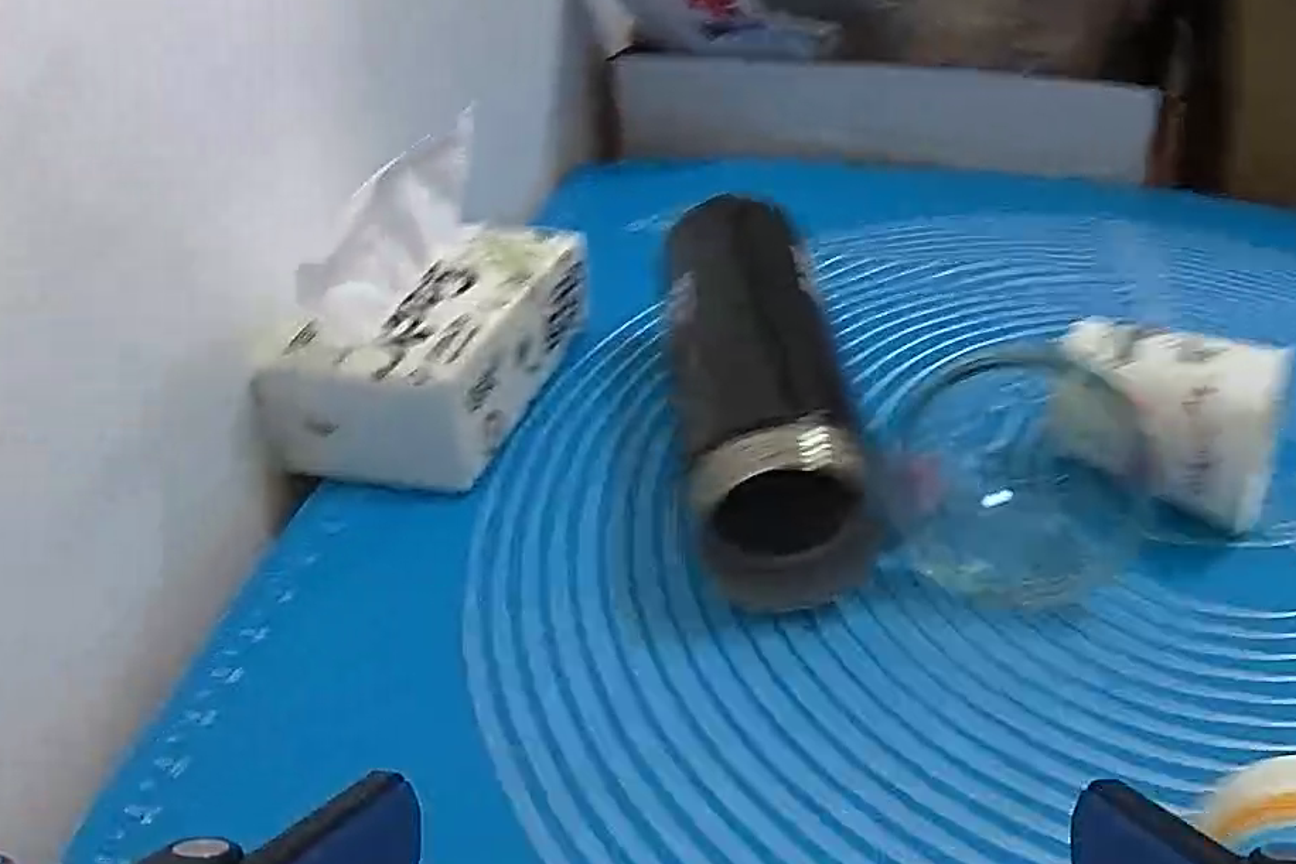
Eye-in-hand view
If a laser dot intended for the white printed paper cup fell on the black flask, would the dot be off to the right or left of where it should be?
Left.
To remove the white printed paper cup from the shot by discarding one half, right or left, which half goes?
Right.
